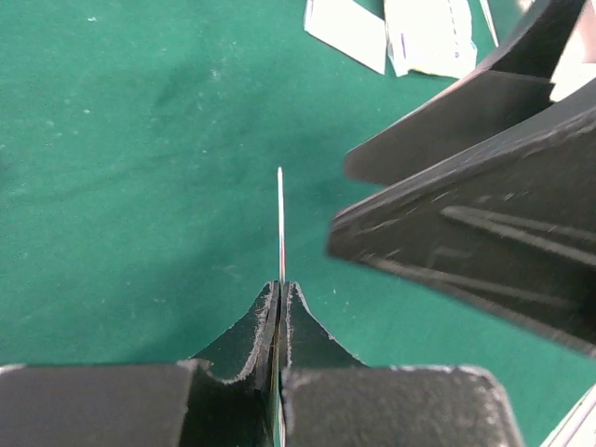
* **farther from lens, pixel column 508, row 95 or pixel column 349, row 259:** Pixel column 508, row 95.
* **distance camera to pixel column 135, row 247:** 0.174 m.
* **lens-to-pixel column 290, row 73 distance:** 0.233 m.
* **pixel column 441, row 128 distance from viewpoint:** 0.163 m.
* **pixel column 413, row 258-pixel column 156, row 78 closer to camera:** Pixel column 413, row 258.
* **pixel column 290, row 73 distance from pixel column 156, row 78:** 0.084 m.
